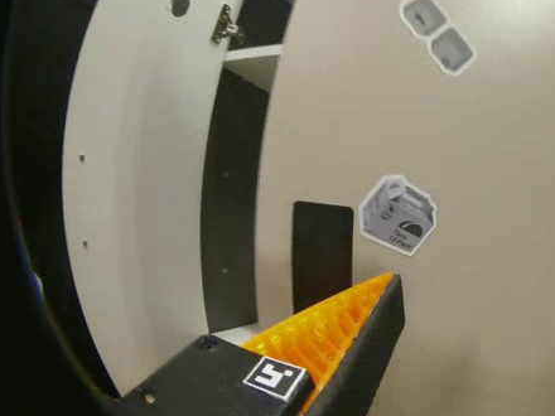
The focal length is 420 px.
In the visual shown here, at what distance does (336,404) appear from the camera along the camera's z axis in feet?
0.306

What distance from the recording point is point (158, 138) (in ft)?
1.765

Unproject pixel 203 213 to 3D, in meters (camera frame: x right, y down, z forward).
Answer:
(-0.118, 0.014, 0.622)

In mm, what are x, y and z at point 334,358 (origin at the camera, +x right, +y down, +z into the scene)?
(11, 50, 112)

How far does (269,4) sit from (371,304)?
63.1cm

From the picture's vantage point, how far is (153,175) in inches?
21.34

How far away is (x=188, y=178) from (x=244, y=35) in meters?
0.259

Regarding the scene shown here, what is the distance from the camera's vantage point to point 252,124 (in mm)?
670

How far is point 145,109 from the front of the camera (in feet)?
1.683

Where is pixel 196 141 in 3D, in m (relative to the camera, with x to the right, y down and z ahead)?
(-0.127, -0.101, 0.591)

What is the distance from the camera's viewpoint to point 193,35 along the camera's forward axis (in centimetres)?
53.9

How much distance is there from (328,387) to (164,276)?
51.2 cm

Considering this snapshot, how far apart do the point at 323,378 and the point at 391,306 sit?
6.0cm

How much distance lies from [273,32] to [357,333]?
0.634 meters

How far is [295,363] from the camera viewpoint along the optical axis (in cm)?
11.0

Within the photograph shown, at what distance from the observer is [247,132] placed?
0.666 metres

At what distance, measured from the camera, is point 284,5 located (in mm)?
638
